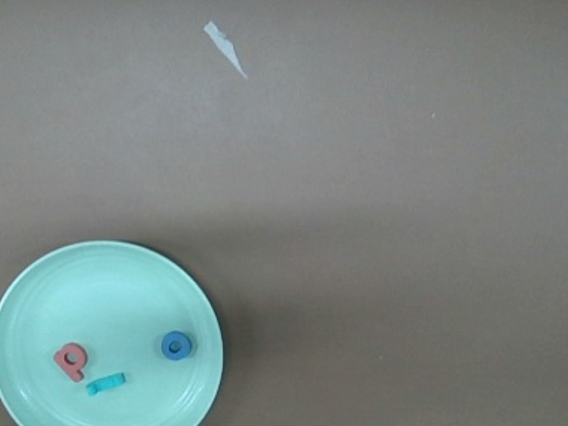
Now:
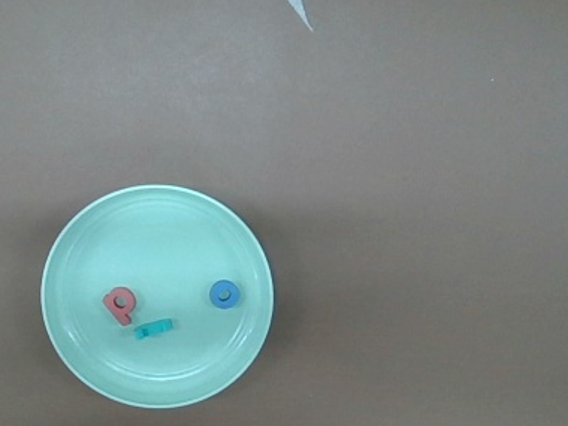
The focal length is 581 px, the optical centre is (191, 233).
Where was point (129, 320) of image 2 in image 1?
[81, 376]
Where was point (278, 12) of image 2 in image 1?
[211, 62]
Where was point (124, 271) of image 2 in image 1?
[74, 327]
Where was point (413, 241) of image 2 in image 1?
[364, 282]
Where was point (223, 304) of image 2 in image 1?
[175, 355]
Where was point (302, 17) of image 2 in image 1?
[235, 64]
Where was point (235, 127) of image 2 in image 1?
[176, 178]
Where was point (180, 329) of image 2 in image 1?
[133, 383]
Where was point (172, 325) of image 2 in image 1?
[125, 379]
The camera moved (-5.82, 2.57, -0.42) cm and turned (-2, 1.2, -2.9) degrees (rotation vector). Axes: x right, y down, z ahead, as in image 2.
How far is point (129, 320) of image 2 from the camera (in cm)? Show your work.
Match in image 1: (81, 376)
Lens distortion: small
With the camera's turn undone = (81, 376) rotated by (2, -1.2, 2.9) degrees = (63, 349)
Parallax in x = 63 - 129 = -66 px
Pixels from centre = 63 - 191 = -128 px
Depth = (focal length * move right - pixels from centre * move ahead) / parallax = (581 * (-5.82) - (-128) * (-0.42)) / (-66) = (-3381.42 - 53.76) / (-66) = -3435.18 / (-66) = 52.0 cm
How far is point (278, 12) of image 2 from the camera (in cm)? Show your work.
Match in image 1: (211, 62)
Lens distortion: small
With the camera's turn undone = (211, 62) rotated by (2, -1.2, 2.9) degrees = (208, 41)
Parallax in x = 208 - 278 = -70 px
Pixels from centre = 208 - 191 = 17 px
Depth = (focal length * move right - pixels from centre * move ahead) / parallax = (581 * (-5.82) - 17 * (-0.42)) / (-70) = (-3381.42 - (-7.14)) / (-70) = -3374.28 / (-70) = 48.2 cm
